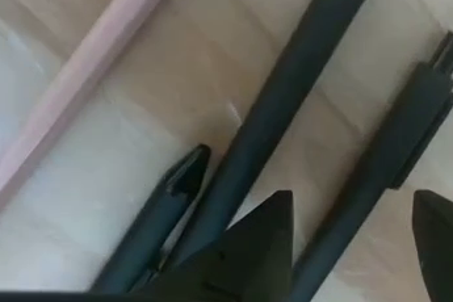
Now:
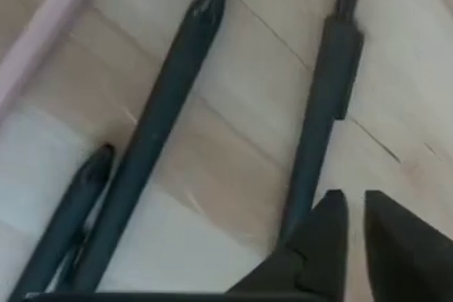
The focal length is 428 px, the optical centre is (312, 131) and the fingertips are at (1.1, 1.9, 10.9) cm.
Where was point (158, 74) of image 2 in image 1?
[277, 60]
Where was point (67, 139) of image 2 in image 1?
[154, 137]
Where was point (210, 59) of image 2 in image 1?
[349, 40]
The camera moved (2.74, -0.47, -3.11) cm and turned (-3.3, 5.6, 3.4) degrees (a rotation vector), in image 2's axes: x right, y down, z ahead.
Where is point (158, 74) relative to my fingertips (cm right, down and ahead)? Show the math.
Match in image 1: (277, 60)
Lens distortion: small
Corrected for the turn = (277, 60) rotated by (3.3, -5.6, -3.4) degrees = (229, 37)
Shift in x = 229 − 158 = 71 px
Pixels from centre = 229 − 312 = -83 px
Depth = (focal length × move right − pixels from centre × move ahead) / shift = (428 × 2.74 − (-83) × (-3.11)) / 71 = (1172.72 − 258.13) / 71 = 914.59 / 71 = 12.9 cm
Right of the camera = (x − centre x) × depth / focal length = (158 − 312) × 12.9 / 428 = -4.6 cm
Down from the camera = (y − centre y) × depth / focal length = (74 − 131) × 12.9 / 428 = -1.7 cm
Offset = (right, down, depth) − fingertips = (-4.6, -1.7, 12.9) − (1.1, 1.9, 10.9) = (-5.7, -3.6, 2.0) cm
Between the fingers? no
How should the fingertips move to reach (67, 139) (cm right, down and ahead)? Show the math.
Match in image 1: (154, 137)
Lens distortion: small
Corrected for the turn = (154, 137) rotated by (3.3, -5.6, -3.4) degrees = (104, 123)
Shift in x = 104 − 67 = 37 px
Pixels from centre = 104 − 312 = -208 px
Depth = (focal length × move right − pixels from centre × move ahead) / shift = (428 × 2.74 − (-208) × (-3.11)) / 37 = (1172.72 − 646.88) / 37 = 525.84 / 37 = 14.2 cm
Right of the camera = (x − centre x) × depth / focal length = (67 − 312) × 14.2 / 428 = -8.1 cm
Down from the camera = (y − centre y) × depth / focal length = (139 − 131) × 14.2 / 428 = 0.3 cm
Offset = (right, down, depth) − fingertips = (-8.1, 0.3, 14.2) − (1.1, 1.9, 10.9) = (-9.2, -1.6, 3.3) cm
Between the fingers? no
